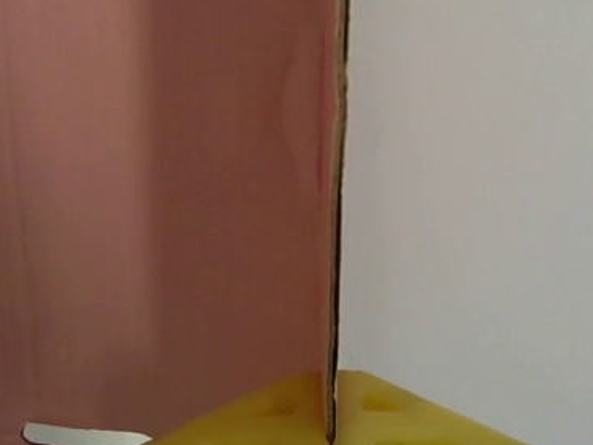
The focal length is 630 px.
(1) Is the spot at (463, 167) or the spot at (198, 156) the nearer one? Reply in plain English.
Solution: The spot at (198, 156) is closest.
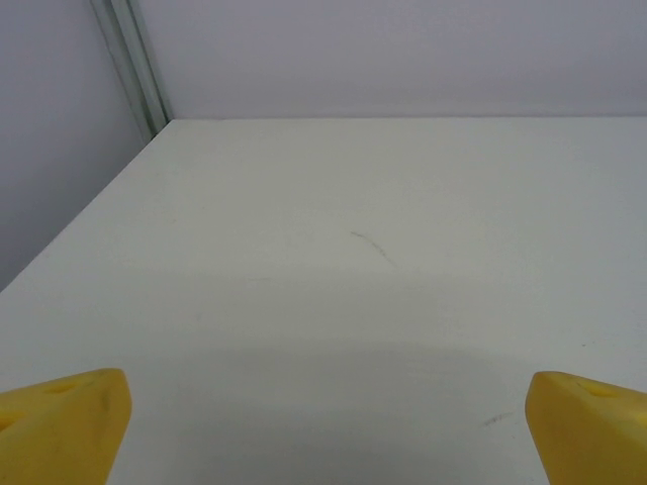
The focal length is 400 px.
(2) Is the spot at (137, 227) or the spot at (76, 414) the nearer one? Reply in plain English.
Solution: The spot at (76, 414) is closest.
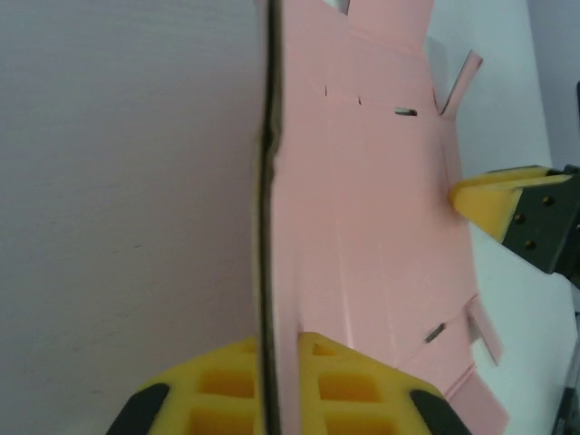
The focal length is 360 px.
(3) Is the spot at (256, 273) or the spot at (469, 134) the nearer one? Reply in plain English.
Solution: The spot at (256, 273) is closest.
